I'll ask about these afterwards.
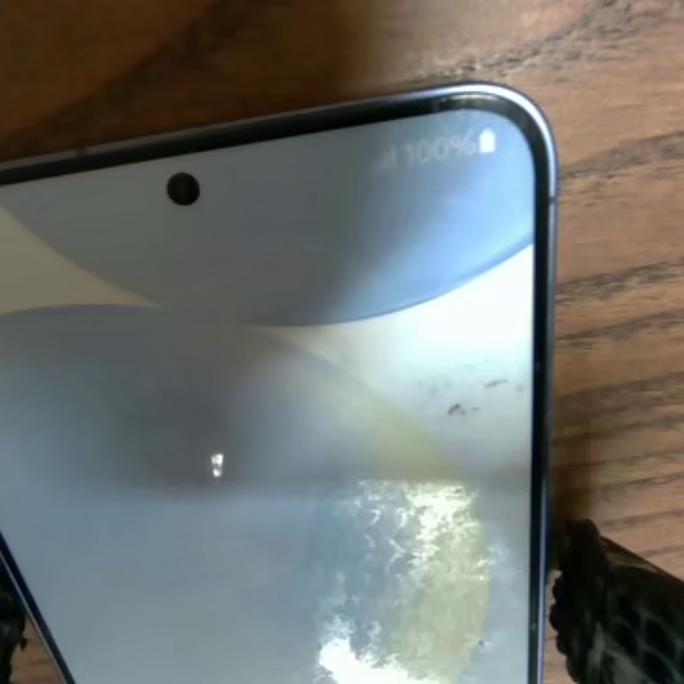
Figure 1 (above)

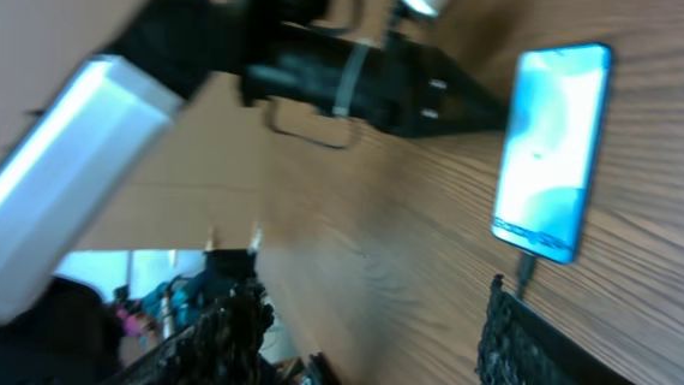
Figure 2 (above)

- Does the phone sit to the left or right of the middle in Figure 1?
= left
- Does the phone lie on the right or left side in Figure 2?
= right
